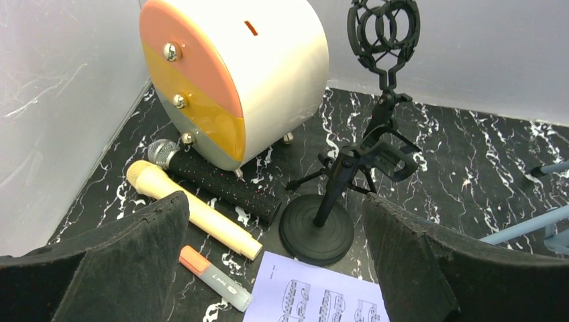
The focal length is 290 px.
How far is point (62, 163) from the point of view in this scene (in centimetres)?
43.4

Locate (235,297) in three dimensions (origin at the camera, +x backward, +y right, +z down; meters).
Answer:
(-0.366, -0.056, 0.170)

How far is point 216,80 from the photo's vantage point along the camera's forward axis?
0.32 metres

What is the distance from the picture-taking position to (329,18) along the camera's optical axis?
1.887ft

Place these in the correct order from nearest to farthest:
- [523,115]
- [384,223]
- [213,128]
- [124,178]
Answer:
1. [384,223]
2. [213,128]
3. [124,178]
4. [523,115]

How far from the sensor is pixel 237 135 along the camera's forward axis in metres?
0.35

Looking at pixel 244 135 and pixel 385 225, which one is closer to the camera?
pixel 385 225

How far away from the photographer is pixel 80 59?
443mm

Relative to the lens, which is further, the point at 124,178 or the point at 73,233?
the point at 124,178

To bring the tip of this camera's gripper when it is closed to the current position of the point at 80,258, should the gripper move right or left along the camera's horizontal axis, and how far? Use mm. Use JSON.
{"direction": "left", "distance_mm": 45}

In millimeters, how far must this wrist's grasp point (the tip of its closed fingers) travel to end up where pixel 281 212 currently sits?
315

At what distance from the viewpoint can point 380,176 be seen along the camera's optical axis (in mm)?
520

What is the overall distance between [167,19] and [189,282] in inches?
12.82

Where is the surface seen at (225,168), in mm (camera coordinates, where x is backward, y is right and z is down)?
(-438, -81, 7)

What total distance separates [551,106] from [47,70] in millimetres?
964

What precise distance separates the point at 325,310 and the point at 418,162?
0.33 meters

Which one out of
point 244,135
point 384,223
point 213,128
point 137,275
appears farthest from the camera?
point 213,128

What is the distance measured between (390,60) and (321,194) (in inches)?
9.20

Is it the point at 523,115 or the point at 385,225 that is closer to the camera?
the point at 385,225

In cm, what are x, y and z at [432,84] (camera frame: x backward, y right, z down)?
(-64.5, 34.3, -17.7)

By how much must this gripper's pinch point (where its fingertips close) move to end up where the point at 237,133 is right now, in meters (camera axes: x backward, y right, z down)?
(-0.203, -0.049, -0.055)

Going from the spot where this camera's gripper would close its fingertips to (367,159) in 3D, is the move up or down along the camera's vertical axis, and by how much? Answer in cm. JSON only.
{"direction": "up", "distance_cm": 2.1}

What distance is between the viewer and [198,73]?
13.31 inches

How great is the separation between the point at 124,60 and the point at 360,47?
1.479 ft

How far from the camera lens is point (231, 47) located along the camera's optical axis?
30.9 centimetres

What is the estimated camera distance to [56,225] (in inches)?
16.40

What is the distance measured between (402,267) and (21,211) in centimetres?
47.1
